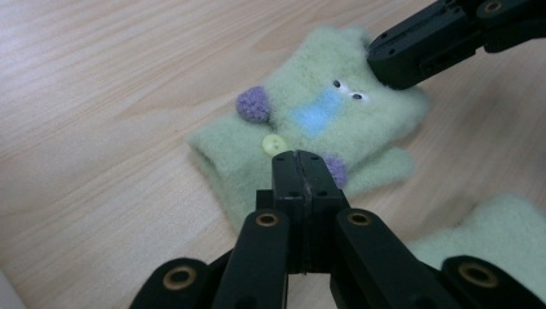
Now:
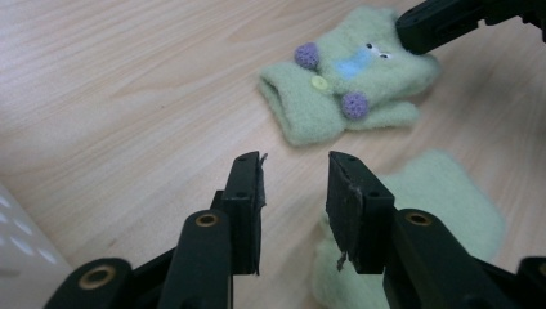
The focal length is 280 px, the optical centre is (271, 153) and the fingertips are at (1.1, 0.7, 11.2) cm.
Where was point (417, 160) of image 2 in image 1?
[491, 209]
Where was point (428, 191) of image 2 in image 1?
[508, 252]
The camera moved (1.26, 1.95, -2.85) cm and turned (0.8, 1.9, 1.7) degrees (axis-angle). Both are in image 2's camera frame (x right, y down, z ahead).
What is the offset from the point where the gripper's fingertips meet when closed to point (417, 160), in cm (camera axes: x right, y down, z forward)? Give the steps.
Match in image 1: (491, 209)
Lens distortion: small
With the camera's turn undone = (491, 209) rotated by (-0.8, -1.9, -1.7) degrees = (478, 205)
Disparity in x = 478 - 417 = 61 px
Pixels from centre = 478 - 271 = 207 px
Depth = (focal length * move right - pixels from centre * move ahead) / disparity = (280 * 1.26 - 207 * (-2.85)) / 61 = (352.8 - (-589.95)) / 61 = 942.75 / 61 = 15.5 cm
Right of the camera = (x - centre x) * depth / focal length = (417 - 271) * 15.5 / 280 = 8.1 cm
Down from the camera = (y - centre y) * depth / focal length = (160 - 153) * 15.5 / 280 = 0.4 cm
From the fingertips = (right, down, depth) - fingertips = (8.1, 0.4, 15.5) - (1.1, 0.7, 11.2) = (7.0, -0.3, 4.3) cm
Would closing now pinch that exact spot? no
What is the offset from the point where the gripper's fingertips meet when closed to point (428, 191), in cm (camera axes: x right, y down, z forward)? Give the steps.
Match in image 1: (508, 252)
Lens distortion: small
With the camera's turn undone = (508, 252) rotated by (-0.8, -1.9, -1.7) degrees = (496, 247)
Disparity in x = 496 - 428 = 68 px
Pixels from centre = 496 - 271 = 225 px
Depth = (focal length * move right - pixels from centre * move ahead) / disparity = (280 * 1.26 - 225 * (-2.85)) / 68 = (352.8 - (-641.25)) / 68 = 994.05 / 68 = 14.6 cm
Right of the camera = (x - centre x) * depth / focal length = (428 - 271) * 14.6 / 280 = 8.2 cm
Down from the camera = (y - centre y) * depth / focal length = (191 - 153) * 14.6 / 280 = 2.0 cm
From the fingertips = (right, down, depth) - fingertips = (8.2, 2.0, 14.6) - (1.1, 0.7, 11.2) = (7.1, 1.3, 3.4) cm
Would closing now pinch that exact spot? no
